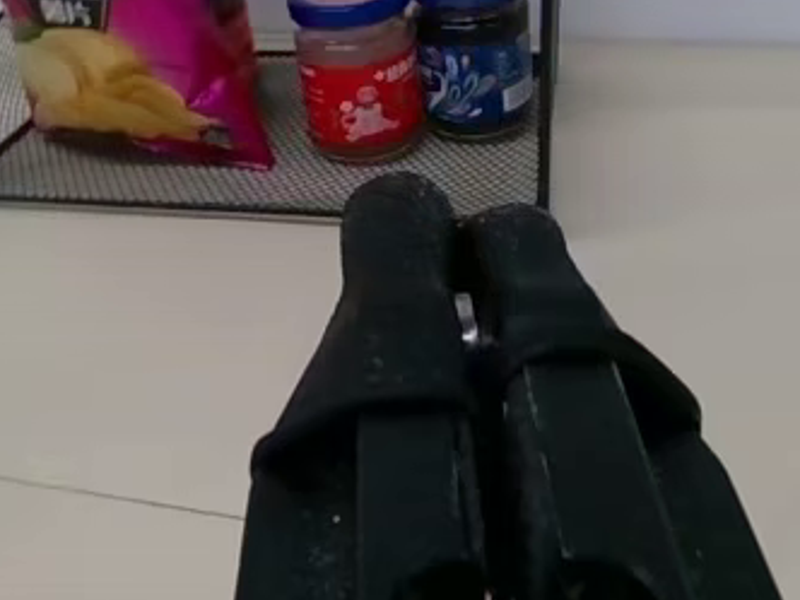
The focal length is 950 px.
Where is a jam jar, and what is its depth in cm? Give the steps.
Location: (355, 46)
Edges: (300, 72), (415, 59)
Size in the image = √((415 − 300)² + (72 − 59)²) = 116 px
Physical size ≈ 5.4 cm
Distance from the camera = focal length × physical size ÷ size in the image = 950 × 5.4 ÷ 116 = 44.2 cm
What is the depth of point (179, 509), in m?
0.288
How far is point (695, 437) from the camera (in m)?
0.072
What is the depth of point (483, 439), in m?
0.069
